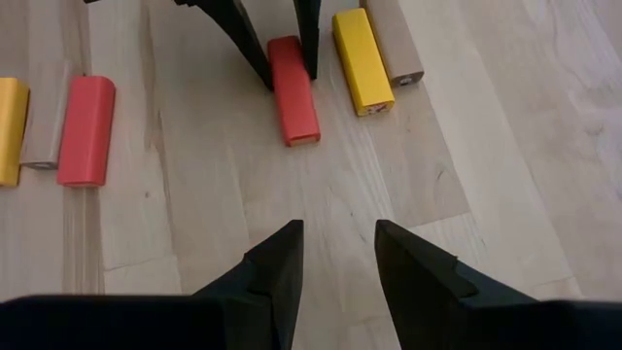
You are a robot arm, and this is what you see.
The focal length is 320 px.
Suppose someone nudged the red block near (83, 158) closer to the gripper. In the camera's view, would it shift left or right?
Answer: right
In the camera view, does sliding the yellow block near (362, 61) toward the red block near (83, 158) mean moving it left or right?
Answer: left
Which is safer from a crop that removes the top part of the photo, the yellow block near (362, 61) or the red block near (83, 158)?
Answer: the red block
